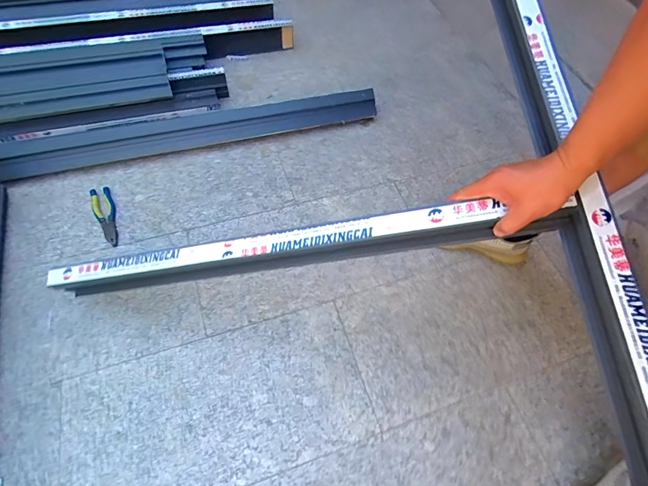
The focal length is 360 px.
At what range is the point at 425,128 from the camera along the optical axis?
120.7 cm

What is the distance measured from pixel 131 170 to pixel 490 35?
140.7cm

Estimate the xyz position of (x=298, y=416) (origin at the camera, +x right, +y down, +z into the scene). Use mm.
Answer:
(-53, 355, 743)

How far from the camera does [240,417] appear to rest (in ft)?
2.42

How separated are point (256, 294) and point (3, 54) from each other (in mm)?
1178

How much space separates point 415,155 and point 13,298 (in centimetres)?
112.9

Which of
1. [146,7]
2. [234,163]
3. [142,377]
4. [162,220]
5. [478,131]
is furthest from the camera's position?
[146,7]

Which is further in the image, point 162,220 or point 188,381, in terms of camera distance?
point 162,220

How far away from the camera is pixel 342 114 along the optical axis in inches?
46.37

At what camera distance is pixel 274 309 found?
0.85 m

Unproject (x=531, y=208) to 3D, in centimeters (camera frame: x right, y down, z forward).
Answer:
(28.2, -4.7, 49.6)

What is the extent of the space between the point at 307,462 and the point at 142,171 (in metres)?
0.88

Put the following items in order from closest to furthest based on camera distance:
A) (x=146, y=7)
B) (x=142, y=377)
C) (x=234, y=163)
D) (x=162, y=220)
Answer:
1. (x=142, y=377)
2. (x=162, y=220)
3. (x=234, y=163)
4. (x=146, y=7)

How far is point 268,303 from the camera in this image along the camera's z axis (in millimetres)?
863

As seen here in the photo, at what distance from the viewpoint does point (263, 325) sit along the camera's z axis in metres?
0.84

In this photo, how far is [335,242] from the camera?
589 mm

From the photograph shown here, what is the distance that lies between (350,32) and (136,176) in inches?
43.76

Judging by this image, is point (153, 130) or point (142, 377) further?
point (153, 130)

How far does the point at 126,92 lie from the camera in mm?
1108

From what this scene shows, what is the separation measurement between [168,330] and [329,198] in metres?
0.53

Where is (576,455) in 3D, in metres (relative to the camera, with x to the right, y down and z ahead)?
(0.509, 0.430, 0.735)

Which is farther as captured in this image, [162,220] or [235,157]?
[235,157]

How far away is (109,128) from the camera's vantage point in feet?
3.61
